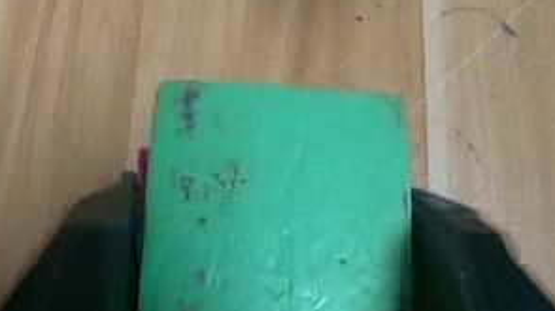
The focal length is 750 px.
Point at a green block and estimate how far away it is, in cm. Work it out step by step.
Location: (280, 187)
Endpoints: (146, 220), (408, 229)
Span in pixels = √((408 − 146)² + (229 − 220)²) = 262 px
Real span ≈ 3.7 cm
Depth = focal length × real span / span in pixels = 750 × 3.7 / 262 = 10.6 cm
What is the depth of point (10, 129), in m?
0.192
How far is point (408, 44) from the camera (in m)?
0.210
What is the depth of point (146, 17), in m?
0.206
